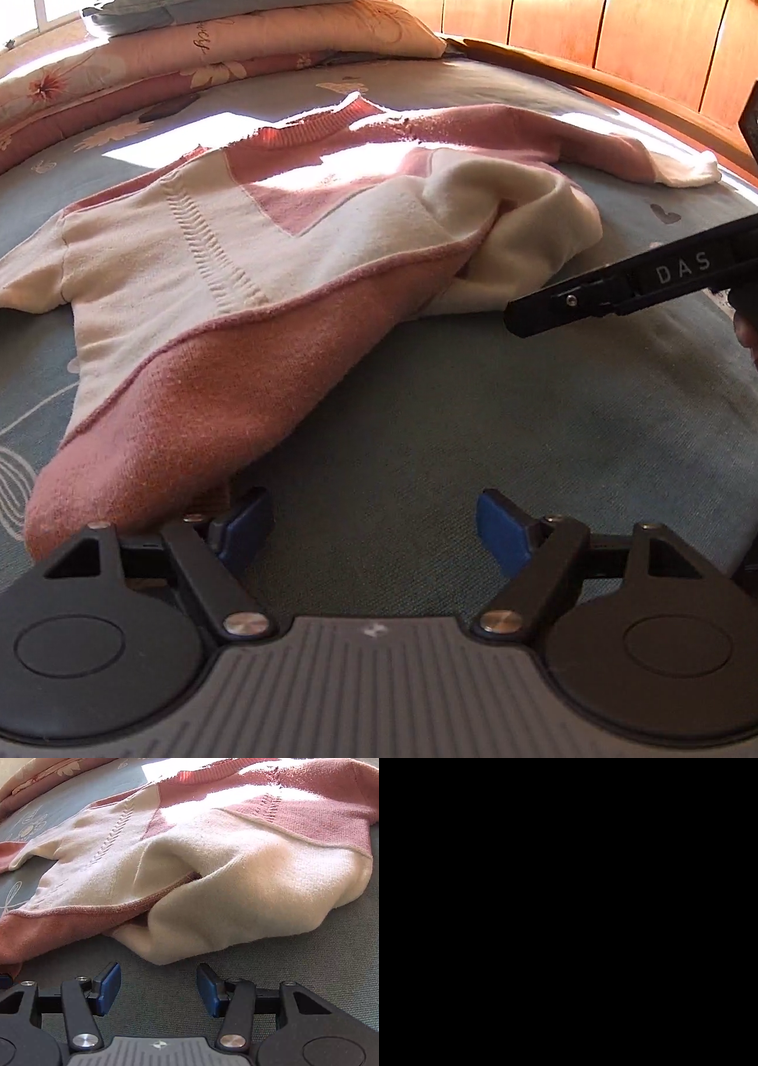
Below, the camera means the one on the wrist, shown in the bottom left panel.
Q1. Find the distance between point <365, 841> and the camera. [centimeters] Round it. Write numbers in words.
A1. seventeen centimetres

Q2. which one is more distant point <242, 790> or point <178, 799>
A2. point <178, 799>

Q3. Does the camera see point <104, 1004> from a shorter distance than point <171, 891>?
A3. yes

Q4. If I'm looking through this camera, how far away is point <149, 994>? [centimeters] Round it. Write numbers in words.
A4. seventeen centimetres

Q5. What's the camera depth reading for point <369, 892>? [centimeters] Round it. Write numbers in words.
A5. sixteen centimetres

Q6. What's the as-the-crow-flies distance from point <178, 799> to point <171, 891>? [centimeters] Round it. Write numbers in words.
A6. twenty-five centimetres

